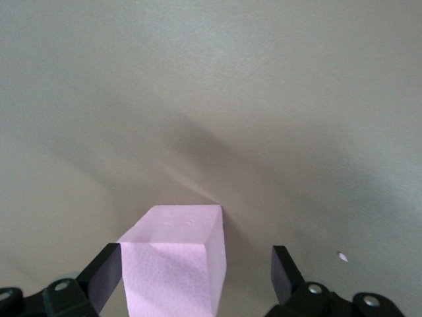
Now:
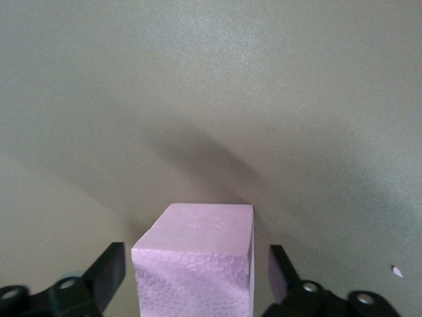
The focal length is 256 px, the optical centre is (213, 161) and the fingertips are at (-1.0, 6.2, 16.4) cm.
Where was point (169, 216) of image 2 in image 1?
[150, 216]
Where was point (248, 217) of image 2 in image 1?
[214, 215]
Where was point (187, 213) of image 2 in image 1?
[165, 213]
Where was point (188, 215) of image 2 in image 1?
[165, 215]
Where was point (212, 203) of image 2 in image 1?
[187, 204]
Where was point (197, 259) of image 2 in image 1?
[167, 248]
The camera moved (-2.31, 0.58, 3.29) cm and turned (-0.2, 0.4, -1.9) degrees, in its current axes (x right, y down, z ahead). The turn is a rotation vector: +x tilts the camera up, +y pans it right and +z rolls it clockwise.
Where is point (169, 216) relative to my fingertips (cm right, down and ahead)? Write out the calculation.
Same point in image 1: (150, 216)
Lens distortion: small
Without the rotation = (150, 216) rotated by (0.2, -0.4, 1.9) degrees = (146, 213)
Disparity in x = 146 - 169 = -23 px
Pixels from centre = 146 - 213 = -67 px
Depth = (focal length * move right - pixels from centre * move ahead) / disparity = (256 * (-2.31) - (-67) * 3.29) / (-23) = (-591.36 - (-220.43)) / (-23) = -370.93 / (-23) = 16.1 cm
Right of the camera = (x - centre x) * depth / focal length = (169 - 213) * 16.1 / 256 = -2.8 cm
Down from the camera = (y - centre y) * depth / focal length = (216 - 161) * 16.1 / 256 = 3.5 cm
From the fingertips = (right, down, depth) - fingertips = (-2.8, 3.5, 16.1) - (-1.0, 6.2, 16.4) = (-1.8, -2.7, -0.3) cm
Between the fingers? no
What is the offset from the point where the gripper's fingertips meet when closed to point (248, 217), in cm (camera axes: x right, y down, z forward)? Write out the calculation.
Same point in image 1: (214, 215)
Lens distortion: small
Without the rotation = (214, 215) rotated by (0.2, -0.4, 1.9) degrees = (210, 214)
Disparity in x = 210 - 248 = -38 px
Pixels from centre = 210 - 213 = -3 px
Depth = (focal length * move right - pixels from centre * move ahead) / disparity = (256 * (-2.31) - (-3) * 3.29) / (-38) = (-591.36 - (-9.87)) / (-38) = -581.49 / (-38) = 15.3 cm
Right of the camera = (x - centre x) * depth / focal length = (248 - 213) * 15.3 / 256 = 2.1 cm
Down from the camera = (y - centre y) * depth / focal length = (217 - 161) * 15.3 / 256 = 3.3 cm
From the fingertips = (right, down, depth) - fingertips = (2.1, 3.3, 15.3) - (-1.0, 6.2, 16.4) = (3.1, -2.9, -1.1) cm
Between the fingers? no
